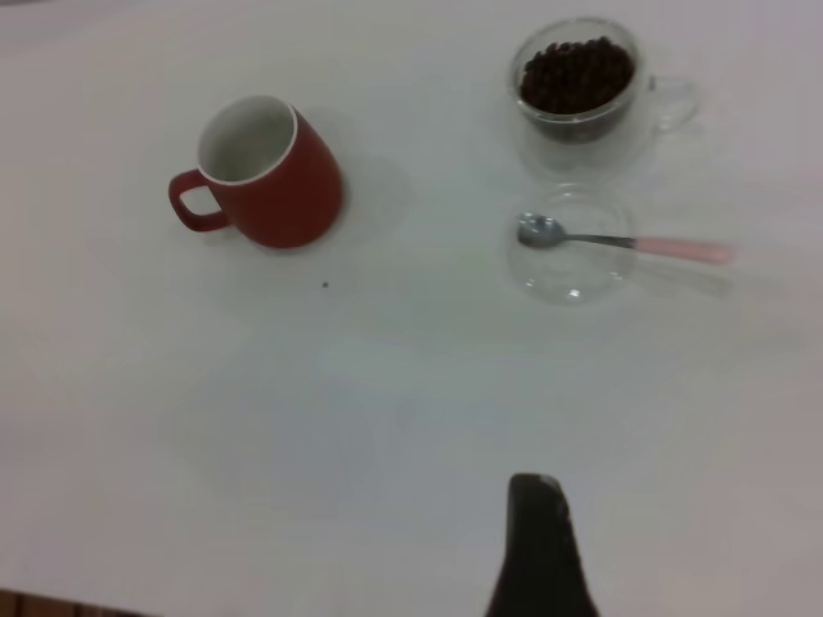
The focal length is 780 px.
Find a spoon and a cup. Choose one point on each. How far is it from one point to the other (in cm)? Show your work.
Spoon: at (538, 232), depth: about 54.2 cm
Cup: at (270, 172), depth: about 52.3 cm
Offset in the image plane: about 18.6 cm
Depth offset = 54.2 - 52.3 = 1.9 cm
Distance = sqrt(offset in the image plane^2 + depth offset^2) = sqrt(18.6^2 + 1.9^2) = 18.7 cm
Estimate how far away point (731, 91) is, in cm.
55.3
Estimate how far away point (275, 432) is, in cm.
53.6
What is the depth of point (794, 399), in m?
0.454
